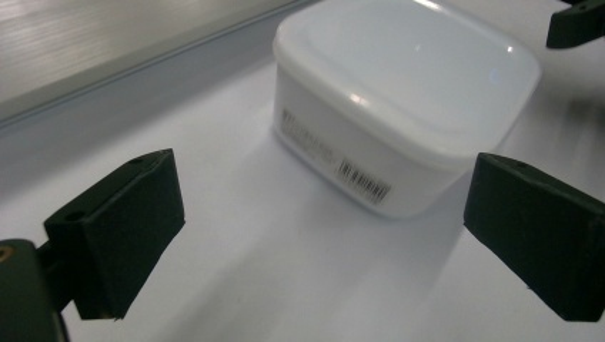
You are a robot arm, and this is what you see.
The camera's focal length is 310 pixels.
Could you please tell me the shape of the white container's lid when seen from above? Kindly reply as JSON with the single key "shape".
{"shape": "rounded rectangle"}
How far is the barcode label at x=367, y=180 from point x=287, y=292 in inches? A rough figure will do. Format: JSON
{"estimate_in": 3}
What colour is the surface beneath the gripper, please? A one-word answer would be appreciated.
White
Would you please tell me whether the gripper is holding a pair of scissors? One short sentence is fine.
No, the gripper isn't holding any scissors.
